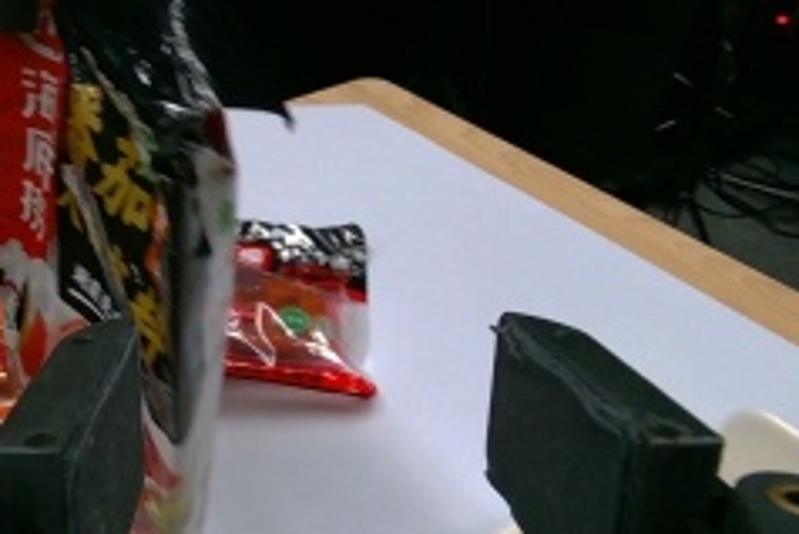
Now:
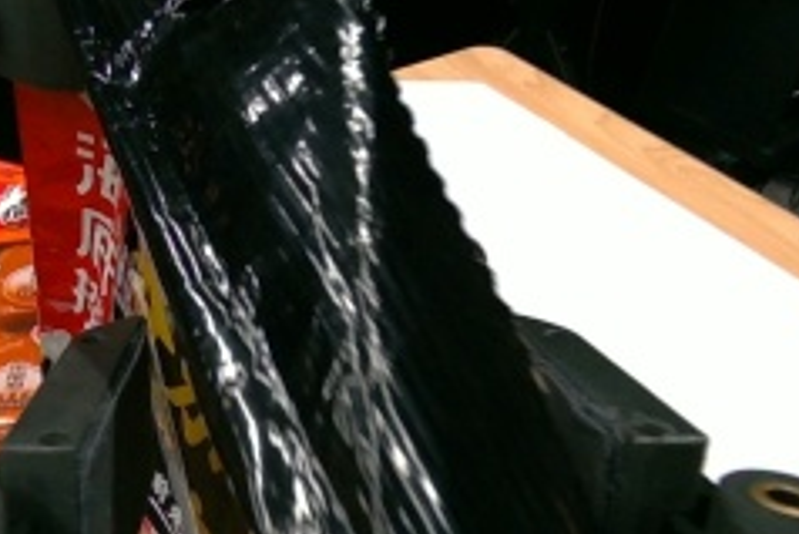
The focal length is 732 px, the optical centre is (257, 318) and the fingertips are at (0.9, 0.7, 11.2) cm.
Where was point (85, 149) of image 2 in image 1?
[28, 80]
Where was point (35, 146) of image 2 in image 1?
out of view
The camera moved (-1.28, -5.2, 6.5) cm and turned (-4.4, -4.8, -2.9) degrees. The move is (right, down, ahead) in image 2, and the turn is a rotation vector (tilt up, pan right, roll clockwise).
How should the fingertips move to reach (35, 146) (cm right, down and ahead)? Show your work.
In image 1: out of view, so can't triangulate
Depth by eye ≈ 16.2 cm
Right of the camera = (x − centre x) × depth / focal length = (35 − 257) × 16.2 / 732 = -4.9 cm
Down from the camera = (y − centre y) × depth / focal length = (146 − 318) × 16.2 / 732 = -3.8 cm
Offset = (right, down, depth) − fingertips = (-4.9, -3.8, 16.2) − (0.9, 0.7, 11.2) = (-5.8, -4.5, 5.0) cm
Between the fingers? no
